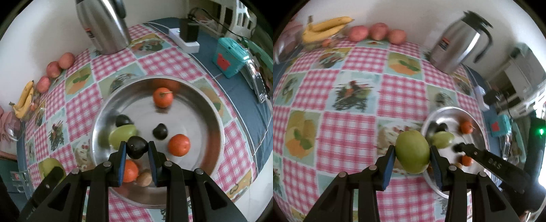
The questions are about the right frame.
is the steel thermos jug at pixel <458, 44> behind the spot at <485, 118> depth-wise nope
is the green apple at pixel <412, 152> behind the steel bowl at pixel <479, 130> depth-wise nope
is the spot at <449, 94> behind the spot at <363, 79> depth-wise yep
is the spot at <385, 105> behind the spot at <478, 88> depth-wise nope
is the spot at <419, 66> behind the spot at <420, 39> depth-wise nope
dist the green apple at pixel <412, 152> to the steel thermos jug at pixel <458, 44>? 13.6 inches
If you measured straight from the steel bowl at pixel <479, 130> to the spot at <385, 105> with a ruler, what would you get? 10.7 inches
